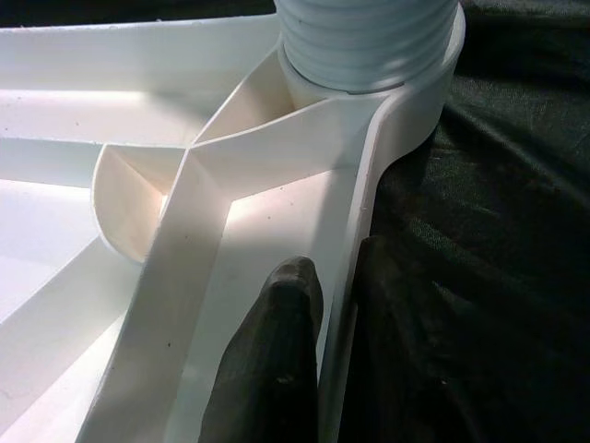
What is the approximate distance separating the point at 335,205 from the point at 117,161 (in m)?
0.083

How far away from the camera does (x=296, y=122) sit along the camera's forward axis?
0.391 feet

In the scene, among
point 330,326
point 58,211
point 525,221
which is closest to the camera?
point 330,326

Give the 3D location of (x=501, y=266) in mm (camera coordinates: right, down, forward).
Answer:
(62, 14, 114)

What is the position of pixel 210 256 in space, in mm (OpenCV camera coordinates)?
(-33, 13, 140)

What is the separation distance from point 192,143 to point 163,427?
0.092 m

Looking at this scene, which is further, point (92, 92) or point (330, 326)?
point (92, 92)

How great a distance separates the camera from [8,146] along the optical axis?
16.4cm

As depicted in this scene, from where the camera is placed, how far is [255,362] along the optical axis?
0.199 ft

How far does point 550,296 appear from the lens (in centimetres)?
10.7

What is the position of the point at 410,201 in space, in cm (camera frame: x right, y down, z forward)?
(3.9, -0.7, 12.9)

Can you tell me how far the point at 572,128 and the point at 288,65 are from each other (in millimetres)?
97

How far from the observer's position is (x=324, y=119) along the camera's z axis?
117 mm

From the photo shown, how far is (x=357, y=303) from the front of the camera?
8.9cm

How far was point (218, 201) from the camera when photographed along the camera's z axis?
0.144 m

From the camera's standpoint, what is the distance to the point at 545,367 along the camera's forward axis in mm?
100

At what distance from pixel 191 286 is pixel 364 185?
0.231ft

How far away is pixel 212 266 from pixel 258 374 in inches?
3.42

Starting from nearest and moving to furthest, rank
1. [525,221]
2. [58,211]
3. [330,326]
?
1. [330,326]
2. [525,221]
3. [58,211]

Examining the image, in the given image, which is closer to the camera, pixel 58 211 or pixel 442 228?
pixel 442 228

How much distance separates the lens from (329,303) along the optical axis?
0.362 feet

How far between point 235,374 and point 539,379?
86 mm

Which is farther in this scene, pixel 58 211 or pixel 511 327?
pixel 58 211
